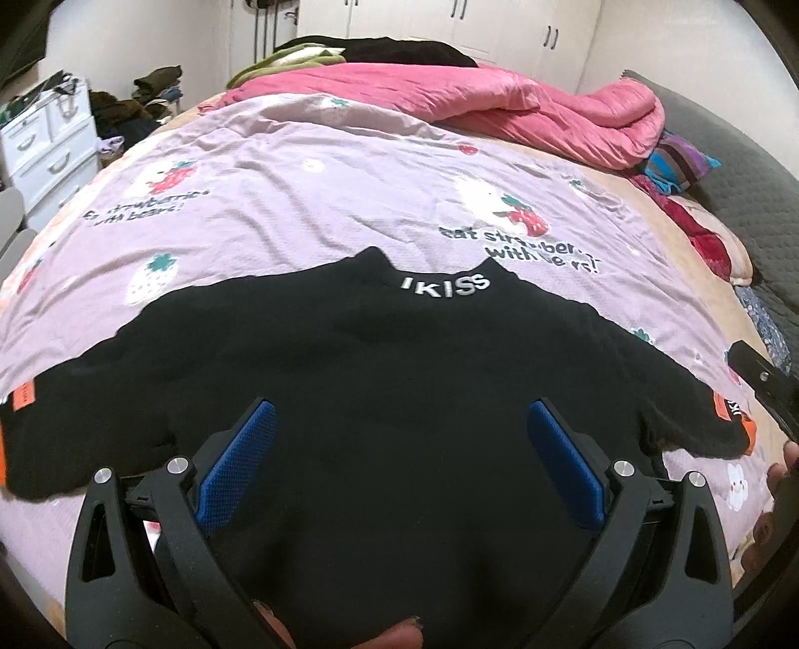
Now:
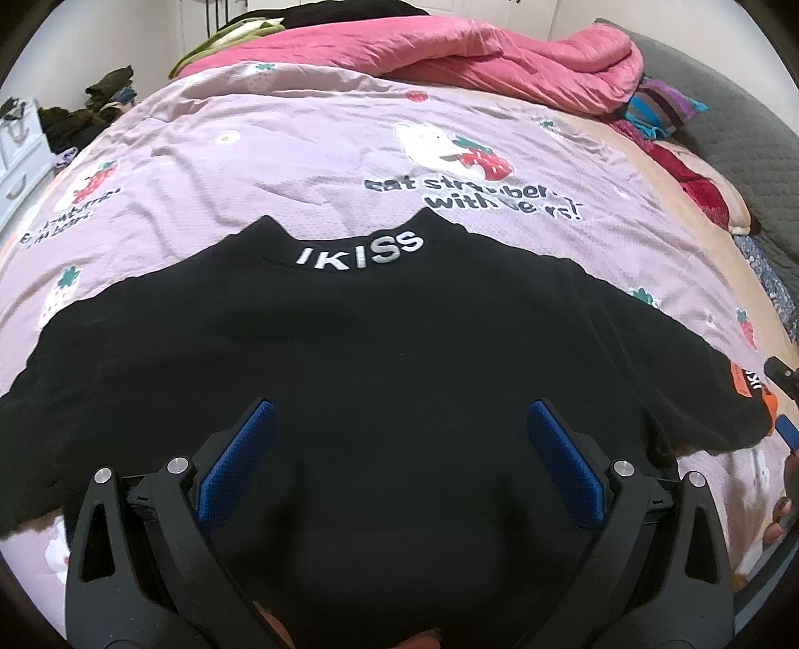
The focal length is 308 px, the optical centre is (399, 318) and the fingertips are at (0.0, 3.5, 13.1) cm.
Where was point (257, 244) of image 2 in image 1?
[370, 268]
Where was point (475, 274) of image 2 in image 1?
[524, 309]
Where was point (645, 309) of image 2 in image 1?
[643, 345]
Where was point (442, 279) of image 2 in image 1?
[503, 311]
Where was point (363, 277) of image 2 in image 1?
[448, 304]
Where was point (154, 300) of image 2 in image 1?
[284, 298]
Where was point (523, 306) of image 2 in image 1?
[555, 334]
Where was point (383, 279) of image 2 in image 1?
[462, 307]
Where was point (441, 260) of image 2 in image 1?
[501, 298]
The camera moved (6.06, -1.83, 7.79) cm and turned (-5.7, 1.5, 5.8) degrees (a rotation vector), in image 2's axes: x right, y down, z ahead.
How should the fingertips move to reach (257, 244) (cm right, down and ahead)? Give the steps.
Match in image 1: (370, 268)
Lens distortion: too large to triangulate
Depth ≈ 19.8 cm
Right of the camera ≈ -10.1 cm
Down from the camera ≈ -5.2 cm
From the fingertips = (right, down, depth) − fingertips = (-10.1, -5.2, 19.8) − (0.0, 3.5, 13.1) = (-10.1, -8.7, 6.7) cm
Between the fingers? no
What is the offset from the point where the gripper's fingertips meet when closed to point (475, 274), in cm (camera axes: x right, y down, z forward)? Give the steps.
Match in image 1: (524, 309)
Lens distortion: too large to triangulate
Depth ≈ 20.8 cm
Right of the camera ≈ 5.3 cm
Down from the camera ≈ -3.0 cm
From the fingertips = (right, down, depth) − fingertips = (5.3, -3.0, 20.8) − (0.0, 3.5, 13.1) = (5.3, -6.5, 7.7) cm
Between the fingers? no
